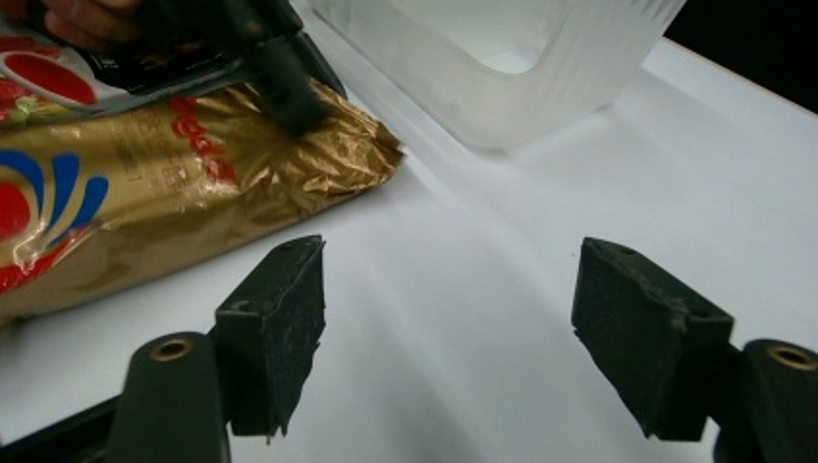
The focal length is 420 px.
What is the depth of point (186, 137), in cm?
16.7
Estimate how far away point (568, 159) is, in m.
0.24
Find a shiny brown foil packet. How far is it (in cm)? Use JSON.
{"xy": [143, 188], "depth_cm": 15.4}
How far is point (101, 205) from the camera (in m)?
0.15
